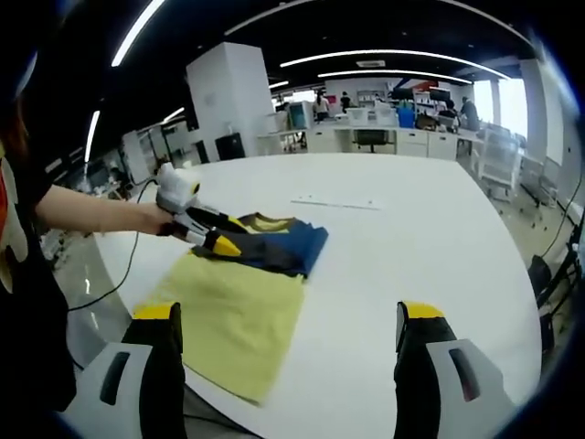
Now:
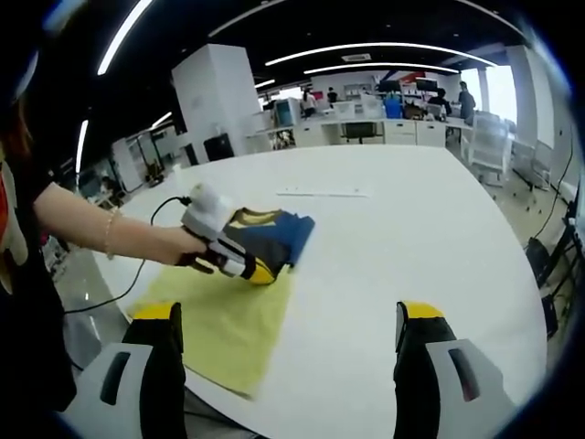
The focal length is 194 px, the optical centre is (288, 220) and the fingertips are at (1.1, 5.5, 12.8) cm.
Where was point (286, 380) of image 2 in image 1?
[295, 387]
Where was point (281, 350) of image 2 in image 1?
[291, 359]
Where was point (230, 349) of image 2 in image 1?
[240, 356]
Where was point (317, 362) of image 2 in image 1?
[326, 372]
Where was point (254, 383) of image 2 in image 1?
[262, 390]
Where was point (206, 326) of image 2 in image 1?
[214, 330]
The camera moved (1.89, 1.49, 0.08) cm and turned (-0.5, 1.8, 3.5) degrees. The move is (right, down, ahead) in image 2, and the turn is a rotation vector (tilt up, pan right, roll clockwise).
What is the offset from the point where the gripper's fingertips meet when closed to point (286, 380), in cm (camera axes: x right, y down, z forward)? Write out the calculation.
Same point in image 1: (295, 387)
Lens distortion: too large to triangulate
Estimated depth: about 18.6 cm
Right of the camera: about -0.3 cm
Down from the camera: about 20.4 cm
Offset = (right, down, depth) - fingertips = (-0.3, 20.4, 18.6) - (1.1, 5.5, 12.8) = (-1.4, 14.9, 5.8) cm
Would closing now pinch that exact spot? no
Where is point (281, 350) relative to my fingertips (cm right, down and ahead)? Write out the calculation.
Same point in image 1: (291, 359)
Lens distortion: too large to triangulate
Estimated depth: about 22.6 cm
Right of the camera: about -1.1 cm
Down from the camera: about 18.2 cm
Offset = (right, down, depth) - fingertips = (-1.1, 18.2, 22.6) - (1.1, 5.5, 12.8) = (-2.2, 12.7, 9.8) cm
Would closing now pinch that exact spot? no
